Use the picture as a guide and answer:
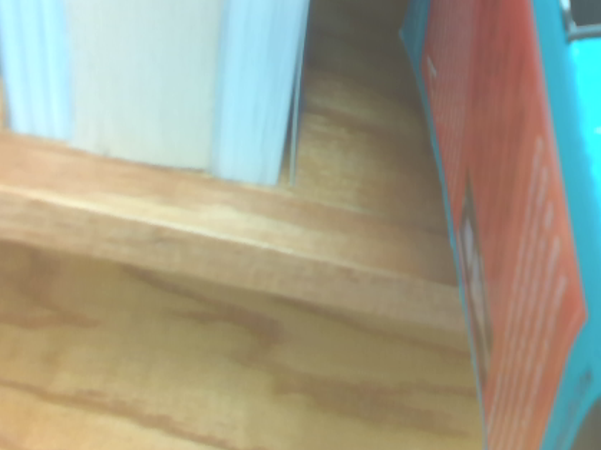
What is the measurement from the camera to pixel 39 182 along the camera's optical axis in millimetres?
222

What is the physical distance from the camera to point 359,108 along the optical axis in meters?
0.26

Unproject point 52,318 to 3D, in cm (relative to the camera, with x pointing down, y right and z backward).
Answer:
(6.3, -16.7, -60.9)

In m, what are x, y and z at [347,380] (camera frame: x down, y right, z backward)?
(0.111, 0.034, -0.622)

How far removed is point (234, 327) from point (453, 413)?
16.9 centimetres

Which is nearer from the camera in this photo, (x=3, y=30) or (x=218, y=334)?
(x=3, y=30)

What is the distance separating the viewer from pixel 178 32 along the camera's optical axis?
7.90 inches

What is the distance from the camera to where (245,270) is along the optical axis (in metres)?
0.23

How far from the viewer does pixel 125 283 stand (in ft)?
2.10

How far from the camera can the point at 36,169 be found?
224 mm

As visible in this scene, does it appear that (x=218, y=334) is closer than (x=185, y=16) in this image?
No

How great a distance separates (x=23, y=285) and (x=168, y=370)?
0.12 metres

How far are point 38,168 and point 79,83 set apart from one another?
26mm

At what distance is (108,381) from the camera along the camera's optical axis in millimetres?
585

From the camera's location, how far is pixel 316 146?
24.9cm

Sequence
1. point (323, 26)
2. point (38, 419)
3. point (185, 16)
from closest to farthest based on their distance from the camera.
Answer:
point (185, 16)
point (323, 26)
point (38, 419)

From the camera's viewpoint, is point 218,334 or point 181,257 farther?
point 218,334

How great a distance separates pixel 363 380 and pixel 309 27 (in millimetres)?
387

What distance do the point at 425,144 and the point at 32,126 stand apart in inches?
4.34

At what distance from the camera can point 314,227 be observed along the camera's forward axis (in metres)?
0.23

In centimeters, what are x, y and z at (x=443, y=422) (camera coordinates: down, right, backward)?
(14.0, 10.1, -61.5)

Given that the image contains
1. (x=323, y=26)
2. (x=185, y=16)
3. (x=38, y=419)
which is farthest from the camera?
(x=38, y=419)

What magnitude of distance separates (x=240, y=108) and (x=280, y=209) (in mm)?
31
